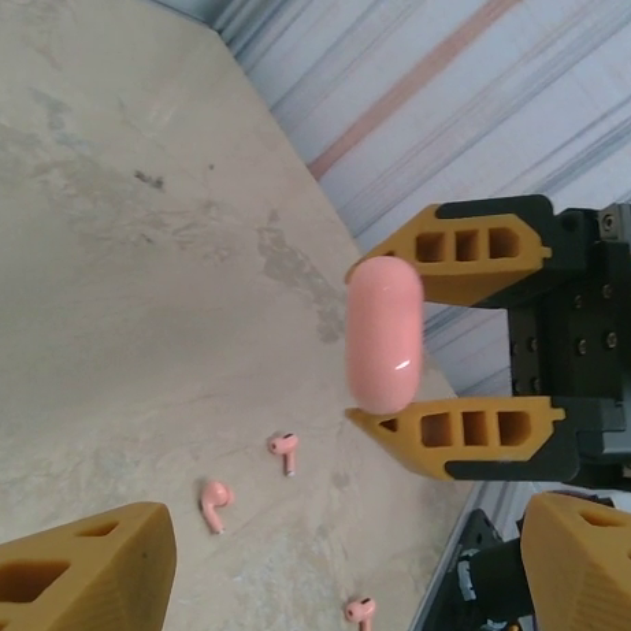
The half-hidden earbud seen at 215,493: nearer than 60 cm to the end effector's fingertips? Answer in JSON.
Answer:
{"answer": true}
